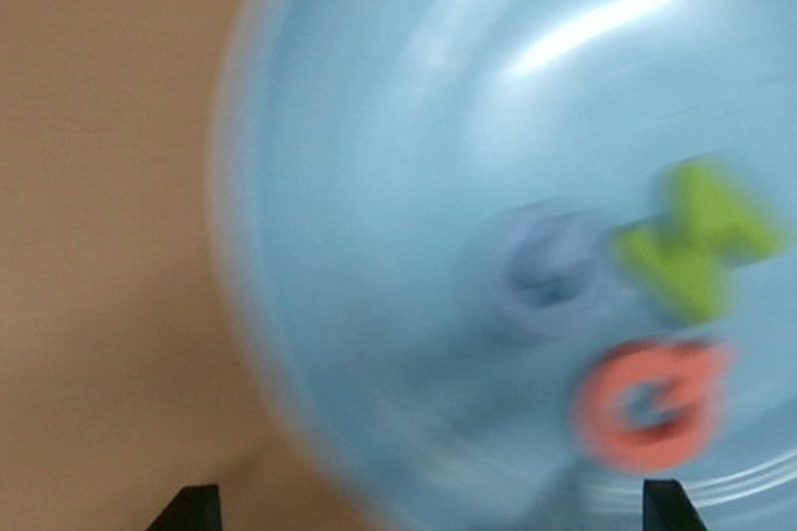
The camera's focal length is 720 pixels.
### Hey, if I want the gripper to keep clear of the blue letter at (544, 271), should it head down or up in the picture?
down

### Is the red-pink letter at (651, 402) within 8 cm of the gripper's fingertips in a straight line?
yes

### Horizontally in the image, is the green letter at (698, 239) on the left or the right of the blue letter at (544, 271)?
right

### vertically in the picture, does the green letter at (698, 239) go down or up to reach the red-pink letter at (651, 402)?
down

